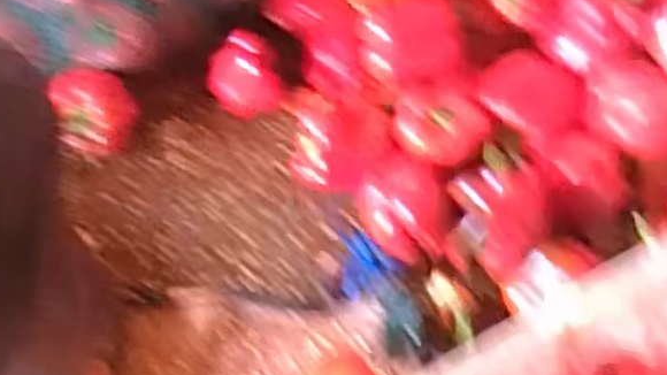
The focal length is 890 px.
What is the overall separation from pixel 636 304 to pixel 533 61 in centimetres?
46.4

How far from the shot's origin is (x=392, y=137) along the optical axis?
953 mm

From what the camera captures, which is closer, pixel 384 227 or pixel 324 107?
pixel 384 227

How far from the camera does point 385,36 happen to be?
0.994 metres

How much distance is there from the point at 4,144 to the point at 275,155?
1.715 ft

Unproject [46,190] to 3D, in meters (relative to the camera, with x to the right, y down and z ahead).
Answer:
(-0.169, 0.002, 0.517)

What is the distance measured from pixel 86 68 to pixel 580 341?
24.19 inches

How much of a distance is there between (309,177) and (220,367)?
237 millimetres

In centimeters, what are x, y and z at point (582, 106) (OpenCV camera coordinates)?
(26.1, -8.6, 95.6)

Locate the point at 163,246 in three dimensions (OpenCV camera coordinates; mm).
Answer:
(-182, 64, 951)

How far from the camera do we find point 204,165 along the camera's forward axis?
100.6 centimetres

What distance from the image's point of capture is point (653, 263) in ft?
1.828

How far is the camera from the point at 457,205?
899 mm

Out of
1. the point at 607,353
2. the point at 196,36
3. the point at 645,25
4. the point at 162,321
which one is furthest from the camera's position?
the point at 196,36

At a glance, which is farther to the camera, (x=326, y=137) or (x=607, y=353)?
(x=326, y=137)

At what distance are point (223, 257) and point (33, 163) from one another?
1.482 feet

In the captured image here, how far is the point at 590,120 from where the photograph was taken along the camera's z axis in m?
0.950

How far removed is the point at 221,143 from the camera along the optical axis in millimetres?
1021

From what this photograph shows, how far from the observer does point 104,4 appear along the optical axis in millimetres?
955

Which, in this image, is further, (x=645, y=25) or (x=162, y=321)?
(x=645, y=25)

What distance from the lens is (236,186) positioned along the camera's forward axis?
99.4 cm

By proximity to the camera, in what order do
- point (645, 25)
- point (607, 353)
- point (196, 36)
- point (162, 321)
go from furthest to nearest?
point (196, 36)
point (645, 25)
point (162, 321)
point (607, 353)

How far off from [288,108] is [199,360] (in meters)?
0.312
